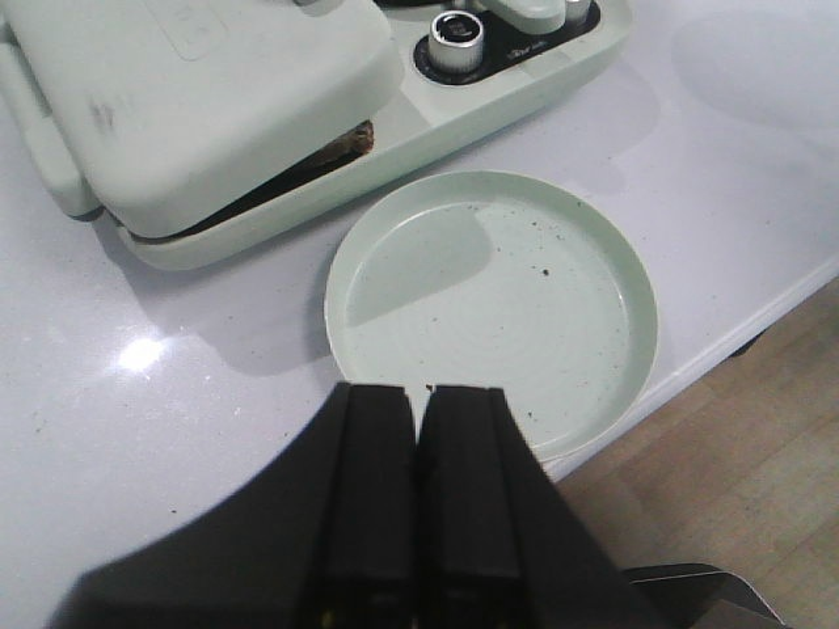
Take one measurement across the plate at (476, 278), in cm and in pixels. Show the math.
Real span: about 18.4 cm
Opposite edges: (338, 250), (652, 359)
Span in pixels = sqrt((652 - 338)^2 + (359 - 250)^2) = 332 px
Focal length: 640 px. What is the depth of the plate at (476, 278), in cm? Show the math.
Depth = focal length * real span / span in pixels = 640 * 18.4 / 332 = 35.5 cm
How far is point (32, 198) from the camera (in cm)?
40.8
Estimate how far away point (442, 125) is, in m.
0.372
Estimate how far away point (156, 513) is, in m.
0.316
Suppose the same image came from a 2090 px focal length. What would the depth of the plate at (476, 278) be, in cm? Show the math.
Depth = focal length * real span / span in pixels = 2090 * 18.4 / 332 = 115.8 cm
